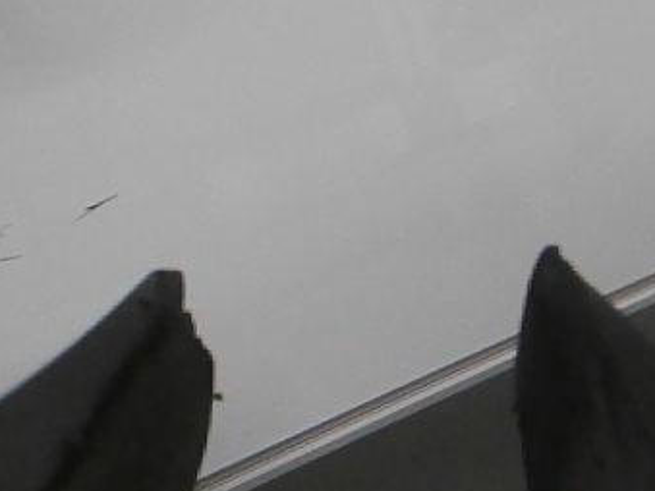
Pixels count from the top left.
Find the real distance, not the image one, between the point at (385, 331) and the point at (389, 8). 14.9 centimeters.
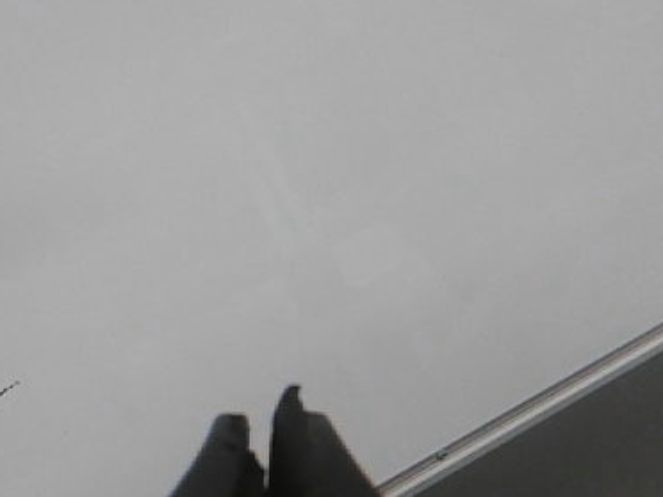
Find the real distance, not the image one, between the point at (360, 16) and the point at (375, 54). 1.6 centimeters.
